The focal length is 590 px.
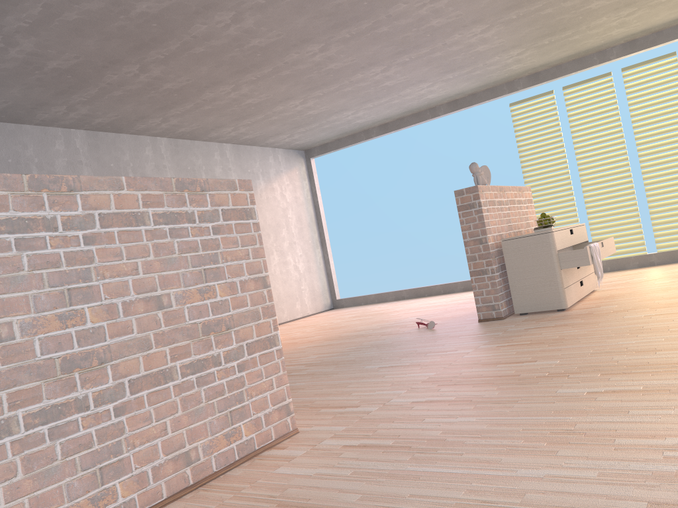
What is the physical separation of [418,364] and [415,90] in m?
4.29

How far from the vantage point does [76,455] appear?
5.38ft

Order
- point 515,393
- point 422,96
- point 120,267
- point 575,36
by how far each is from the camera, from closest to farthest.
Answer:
point 120,267 → point 515,393 → point 575,36 → point 422,96

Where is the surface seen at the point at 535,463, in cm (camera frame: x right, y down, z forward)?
(55, 58, 163)

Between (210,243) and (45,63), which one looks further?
(45,63)

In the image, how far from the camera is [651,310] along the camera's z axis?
3712 millimetres

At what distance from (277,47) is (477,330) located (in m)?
2.73

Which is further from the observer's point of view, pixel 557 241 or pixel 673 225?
pixel 673 225

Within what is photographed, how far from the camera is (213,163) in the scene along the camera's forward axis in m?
7.39

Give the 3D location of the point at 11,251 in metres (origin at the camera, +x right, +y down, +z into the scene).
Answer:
(-0.88, -0.01, 1.59)

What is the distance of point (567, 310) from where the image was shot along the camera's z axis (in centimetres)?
437

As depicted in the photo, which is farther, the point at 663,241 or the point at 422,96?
the point at 422,96

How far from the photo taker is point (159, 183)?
2.03 m

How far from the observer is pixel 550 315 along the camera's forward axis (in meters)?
4.30

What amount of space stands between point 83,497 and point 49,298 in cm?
56

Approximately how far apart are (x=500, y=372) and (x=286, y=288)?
555 cm

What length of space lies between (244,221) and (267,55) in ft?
9.76

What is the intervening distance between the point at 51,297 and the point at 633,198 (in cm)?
643

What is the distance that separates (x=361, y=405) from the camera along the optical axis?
2661mm

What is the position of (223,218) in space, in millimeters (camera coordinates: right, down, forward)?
(-443, -136, 2254)

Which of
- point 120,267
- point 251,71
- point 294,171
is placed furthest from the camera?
point 294,171

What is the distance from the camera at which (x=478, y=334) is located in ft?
13.3

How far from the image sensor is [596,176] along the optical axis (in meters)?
6.75
